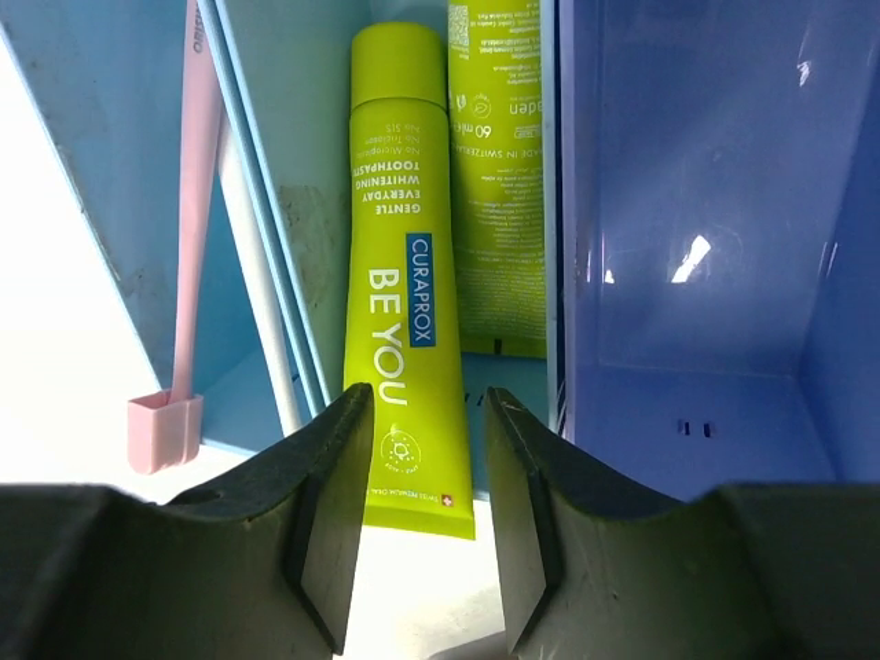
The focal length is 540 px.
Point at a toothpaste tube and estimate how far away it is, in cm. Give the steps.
Location: (404, 248)
Endpoints: (350, 286), (454, 279)
Size in the image = √((454 - 350)² + (286 - 279)²) = 104 px
True size ≈ 3.1 cm
Distance from the camera = focal length × true size / size in the image = 540 × 3.1 / 104 = 16.1 cm
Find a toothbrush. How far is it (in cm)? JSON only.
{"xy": [193, 208], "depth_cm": 18.1}
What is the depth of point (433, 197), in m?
0.158
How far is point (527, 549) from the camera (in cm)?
8.1
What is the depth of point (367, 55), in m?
0.156
